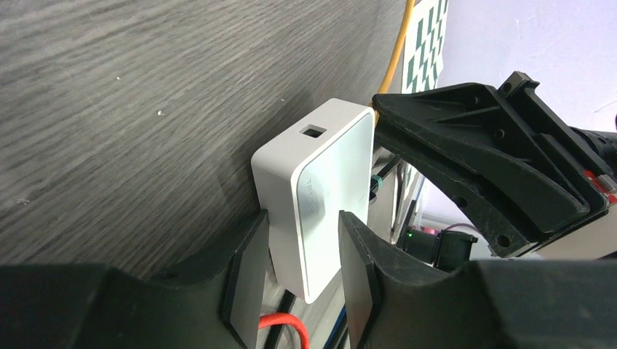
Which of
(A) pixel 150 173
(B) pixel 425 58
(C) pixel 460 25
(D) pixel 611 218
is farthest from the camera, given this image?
(C) pixel 460 25

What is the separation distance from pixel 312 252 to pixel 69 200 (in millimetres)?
102

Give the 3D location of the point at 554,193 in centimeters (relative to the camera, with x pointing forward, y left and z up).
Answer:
(16.0, -12.7, -0.9)

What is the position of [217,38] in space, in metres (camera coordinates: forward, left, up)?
(0.108, 0.031, 0.047)

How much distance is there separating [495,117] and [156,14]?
7.65 inches

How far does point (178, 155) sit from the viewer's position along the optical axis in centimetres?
10.3

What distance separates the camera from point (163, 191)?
0.331 feet

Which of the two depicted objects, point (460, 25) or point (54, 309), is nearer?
point (54, 309)

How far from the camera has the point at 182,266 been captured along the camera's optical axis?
0.258 feet

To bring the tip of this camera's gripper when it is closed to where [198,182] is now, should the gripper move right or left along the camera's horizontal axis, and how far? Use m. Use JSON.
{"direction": "left", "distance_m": 0.036}

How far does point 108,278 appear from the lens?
3.4 cm

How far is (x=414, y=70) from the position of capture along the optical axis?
1.386 feet

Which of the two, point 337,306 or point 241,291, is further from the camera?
point 337,306

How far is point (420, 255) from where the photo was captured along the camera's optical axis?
0.631 m

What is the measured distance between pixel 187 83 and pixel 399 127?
0.428 ft

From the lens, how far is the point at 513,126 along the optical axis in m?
0.188

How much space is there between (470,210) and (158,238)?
17.8 centimetres

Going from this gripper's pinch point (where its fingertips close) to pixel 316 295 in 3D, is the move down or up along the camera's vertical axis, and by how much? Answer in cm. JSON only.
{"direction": "down", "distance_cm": 4.8}

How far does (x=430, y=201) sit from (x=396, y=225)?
45.9cm

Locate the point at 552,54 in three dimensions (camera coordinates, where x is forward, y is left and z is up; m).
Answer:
(0.593, -0.467, 0.232)

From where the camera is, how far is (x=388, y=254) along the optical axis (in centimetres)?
8.9

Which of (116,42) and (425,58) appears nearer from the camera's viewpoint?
(116,42)

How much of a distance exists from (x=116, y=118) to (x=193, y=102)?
1.06 inches

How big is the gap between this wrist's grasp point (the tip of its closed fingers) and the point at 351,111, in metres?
0.055

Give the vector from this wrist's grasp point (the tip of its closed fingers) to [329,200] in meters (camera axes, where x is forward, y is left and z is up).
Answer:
(0.001, -0.014, 0.006)

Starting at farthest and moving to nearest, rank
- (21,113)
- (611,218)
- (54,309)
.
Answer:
1. (611,218)
2. (21,113)
3. (54,309)

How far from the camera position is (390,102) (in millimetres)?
192
